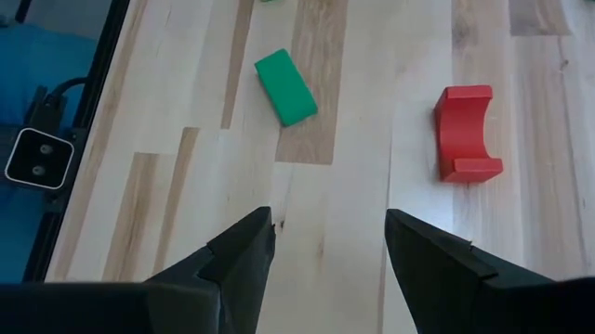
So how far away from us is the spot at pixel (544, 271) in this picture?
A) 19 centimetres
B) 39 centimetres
A) 19 centimetres
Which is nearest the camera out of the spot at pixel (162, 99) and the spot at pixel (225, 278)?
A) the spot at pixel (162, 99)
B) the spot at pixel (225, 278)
B) the spot at pixel (225, 278)
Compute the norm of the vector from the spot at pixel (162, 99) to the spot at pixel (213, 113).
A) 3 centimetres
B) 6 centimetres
B) 6 centimetres
